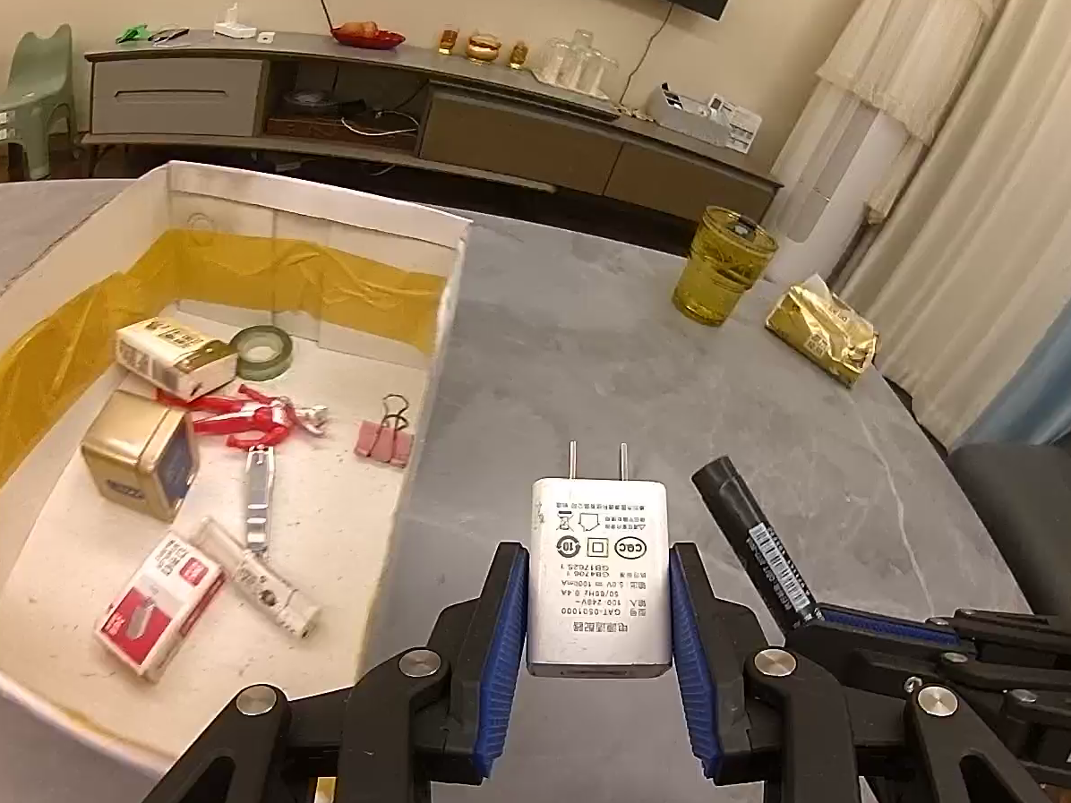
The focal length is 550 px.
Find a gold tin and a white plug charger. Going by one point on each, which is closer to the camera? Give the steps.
Gold tin: pixel (139, 456), depth ~ 19.7 cm
White plug charger: pixel (600, 579), depth ~ 11.1 cm
Compare the depths: 11.1 < 19.7
Closer to the camera: white plug charger
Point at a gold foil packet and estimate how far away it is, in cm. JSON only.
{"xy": [825, 329], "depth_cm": 61.4}
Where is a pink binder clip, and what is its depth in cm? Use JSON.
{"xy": [384, 435], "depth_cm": 31.3}
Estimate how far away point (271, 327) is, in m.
0.342
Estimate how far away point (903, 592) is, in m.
0.393
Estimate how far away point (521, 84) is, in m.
1.372
